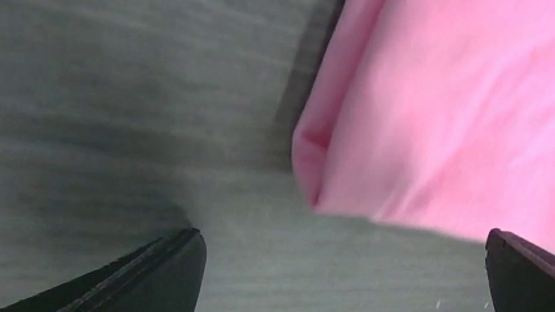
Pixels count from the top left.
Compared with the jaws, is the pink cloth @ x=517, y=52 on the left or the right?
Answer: right
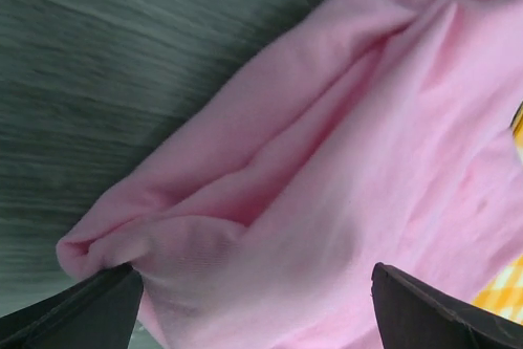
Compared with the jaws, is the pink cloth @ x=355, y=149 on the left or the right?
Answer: right
